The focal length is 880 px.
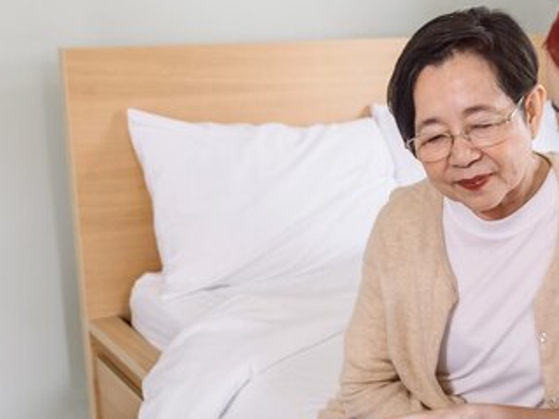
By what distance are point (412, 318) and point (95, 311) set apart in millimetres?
1110

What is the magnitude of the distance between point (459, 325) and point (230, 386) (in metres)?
0.49

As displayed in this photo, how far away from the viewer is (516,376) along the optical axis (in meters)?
1.24

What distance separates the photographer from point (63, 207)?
2276mm

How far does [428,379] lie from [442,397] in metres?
0.03

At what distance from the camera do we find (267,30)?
7.99ft

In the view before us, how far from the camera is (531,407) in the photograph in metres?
1.15

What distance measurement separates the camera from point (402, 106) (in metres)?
1.28

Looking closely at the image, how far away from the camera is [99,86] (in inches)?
83.0

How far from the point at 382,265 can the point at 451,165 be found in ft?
0.65

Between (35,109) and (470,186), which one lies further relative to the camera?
(35,109)

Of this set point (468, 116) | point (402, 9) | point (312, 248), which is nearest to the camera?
point (468, 116)

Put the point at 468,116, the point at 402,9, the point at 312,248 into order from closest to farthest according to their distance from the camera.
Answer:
1. the point at 468,116
2. the point at 312,248
3. the point at 402,9

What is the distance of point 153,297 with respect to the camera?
2062 mm

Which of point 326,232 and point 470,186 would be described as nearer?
point 470,186

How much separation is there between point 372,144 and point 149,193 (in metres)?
0.58

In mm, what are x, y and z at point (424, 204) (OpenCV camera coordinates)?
(223, -8, 1344)

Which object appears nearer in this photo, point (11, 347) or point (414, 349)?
point (414, 349)

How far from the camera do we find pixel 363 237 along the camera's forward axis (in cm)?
214

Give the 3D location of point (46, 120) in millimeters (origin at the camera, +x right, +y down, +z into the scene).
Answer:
(-557, -214, 2209)

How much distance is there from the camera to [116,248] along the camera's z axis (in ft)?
7.17

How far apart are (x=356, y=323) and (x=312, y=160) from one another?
2.90 feet

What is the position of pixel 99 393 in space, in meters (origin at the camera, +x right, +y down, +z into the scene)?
(-0.44, 0.45, 2.21)
